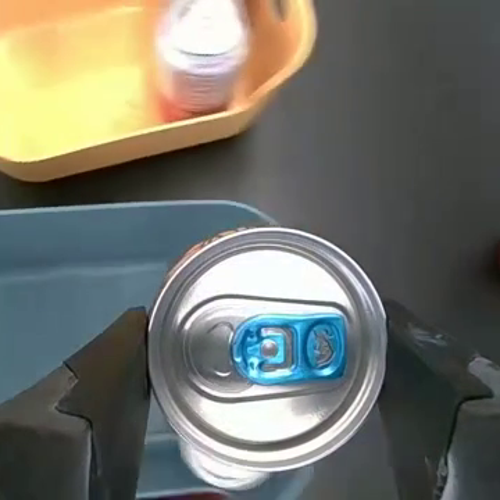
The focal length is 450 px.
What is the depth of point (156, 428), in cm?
36.9
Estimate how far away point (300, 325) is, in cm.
9.7
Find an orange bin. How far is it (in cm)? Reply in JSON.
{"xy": [22, 74], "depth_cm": 41.7}
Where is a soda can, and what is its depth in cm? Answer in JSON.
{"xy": [202, 27], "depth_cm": 29.5}
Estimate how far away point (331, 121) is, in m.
0.43
